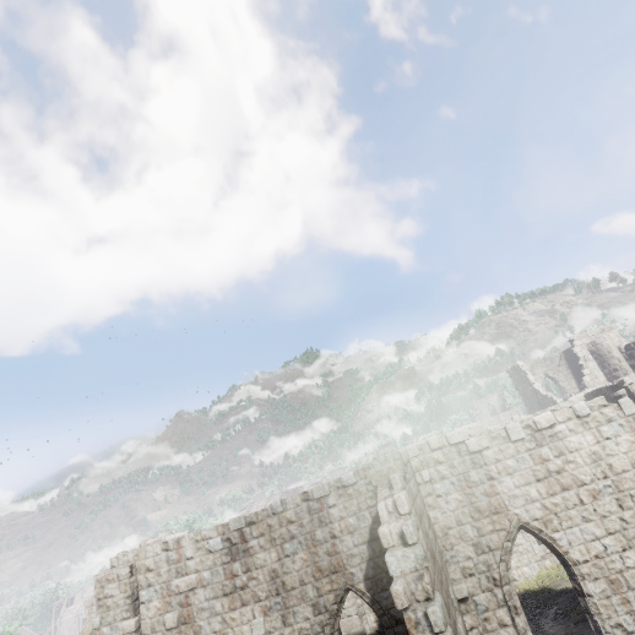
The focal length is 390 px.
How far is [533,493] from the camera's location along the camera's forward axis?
10.7 metres

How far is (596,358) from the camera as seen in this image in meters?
21.4

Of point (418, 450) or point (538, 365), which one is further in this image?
point (538, 365)

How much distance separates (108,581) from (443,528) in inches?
422

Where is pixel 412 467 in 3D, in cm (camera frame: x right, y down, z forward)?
(289, 453, 1160)

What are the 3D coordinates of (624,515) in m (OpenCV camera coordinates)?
(8.19, 5.29, 9.99)

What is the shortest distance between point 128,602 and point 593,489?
14.3 meters

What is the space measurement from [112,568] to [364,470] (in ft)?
29.8

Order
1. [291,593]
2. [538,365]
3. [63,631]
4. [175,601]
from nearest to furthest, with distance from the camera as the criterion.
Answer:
1. [291,593]
2. [175,601]
3. [538,365]
4. [63,631]

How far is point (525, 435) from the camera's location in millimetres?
11192

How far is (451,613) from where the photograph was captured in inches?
321

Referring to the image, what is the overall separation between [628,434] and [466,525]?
5.20 metres

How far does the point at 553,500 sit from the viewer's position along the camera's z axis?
10515 millimetres

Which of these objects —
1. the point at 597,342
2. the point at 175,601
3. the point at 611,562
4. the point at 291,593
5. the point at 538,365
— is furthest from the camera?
the point at 538,365

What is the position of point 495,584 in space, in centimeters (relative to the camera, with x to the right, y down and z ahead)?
(483, 720, 1029)

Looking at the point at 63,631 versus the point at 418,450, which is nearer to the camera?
the point at 418,450

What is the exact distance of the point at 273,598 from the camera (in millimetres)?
11829

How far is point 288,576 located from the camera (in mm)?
11909

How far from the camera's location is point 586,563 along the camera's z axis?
9942 millimetres

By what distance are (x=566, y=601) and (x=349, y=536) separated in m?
9.91

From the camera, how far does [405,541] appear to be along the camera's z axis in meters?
7.45

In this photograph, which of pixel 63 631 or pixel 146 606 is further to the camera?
pixel 63 631

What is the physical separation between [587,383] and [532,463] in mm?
19484
